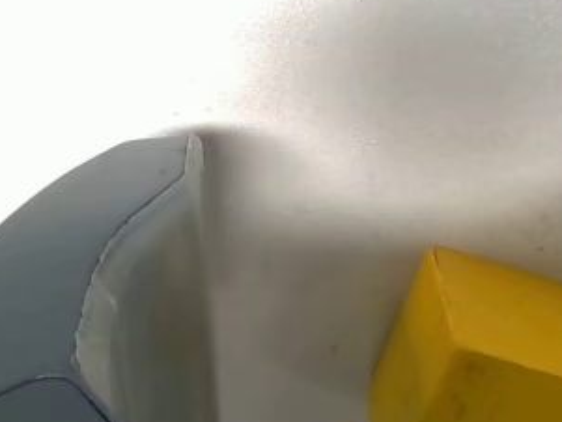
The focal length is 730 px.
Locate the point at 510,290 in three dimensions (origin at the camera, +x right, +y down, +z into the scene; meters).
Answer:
(0.044, 0.016, 0.149)

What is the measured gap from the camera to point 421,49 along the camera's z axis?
14.4cm

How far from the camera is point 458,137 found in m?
0.150

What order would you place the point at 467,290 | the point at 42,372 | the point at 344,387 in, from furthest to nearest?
the point at 344,387 → the point at 467,290 → the point at 42,372

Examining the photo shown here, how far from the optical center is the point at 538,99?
0.147m

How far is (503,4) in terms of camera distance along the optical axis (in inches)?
5.52

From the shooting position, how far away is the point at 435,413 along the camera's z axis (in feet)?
0.418

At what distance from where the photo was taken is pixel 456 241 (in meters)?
0.159

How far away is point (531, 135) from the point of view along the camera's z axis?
0.490 ft

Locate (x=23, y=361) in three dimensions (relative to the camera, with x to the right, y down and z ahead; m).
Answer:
(-0.027, 0.016, 0.075)

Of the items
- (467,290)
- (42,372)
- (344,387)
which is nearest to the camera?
(42,372)

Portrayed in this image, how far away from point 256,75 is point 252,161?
0.018m

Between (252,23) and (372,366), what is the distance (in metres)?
0.083

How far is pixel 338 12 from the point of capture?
0.467ft

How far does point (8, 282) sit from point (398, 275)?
3.82 inches

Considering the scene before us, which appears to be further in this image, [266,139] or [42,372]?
[266,139]

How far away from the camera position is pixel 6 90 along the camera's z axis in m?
0.153

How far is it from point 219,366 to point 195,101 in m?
0.065

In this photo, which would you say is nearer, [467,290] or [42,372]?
[42,372]

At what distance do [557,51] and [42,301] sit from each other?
0.353 feet

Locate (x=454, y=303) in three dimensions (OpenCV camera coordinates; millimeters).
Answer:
(31, 17, 137)
